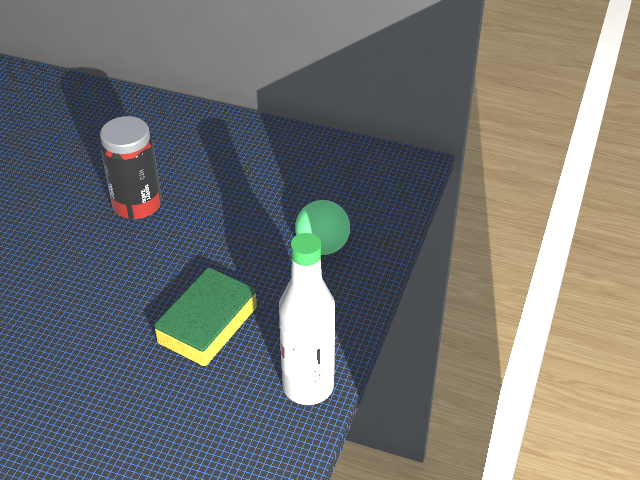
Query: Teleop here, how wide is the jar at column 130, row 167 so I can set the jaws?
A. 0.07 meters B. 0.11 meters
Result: A. 0.07 meters
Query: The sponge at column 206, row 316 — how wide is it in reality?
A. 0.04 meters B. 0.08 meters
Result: B. 0.08 meters
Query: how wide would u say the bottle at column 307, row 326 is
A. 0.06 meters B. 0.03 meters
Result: A. 0.06 meters
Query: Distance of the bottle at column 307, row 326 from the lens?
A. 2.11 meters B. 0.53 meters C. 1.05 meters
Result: C. 1.05 meters
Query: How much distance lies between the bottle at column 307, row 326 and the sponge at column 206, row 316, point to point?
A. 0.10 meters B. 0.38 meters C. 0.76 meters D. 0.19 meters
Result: D. 0.19 meters
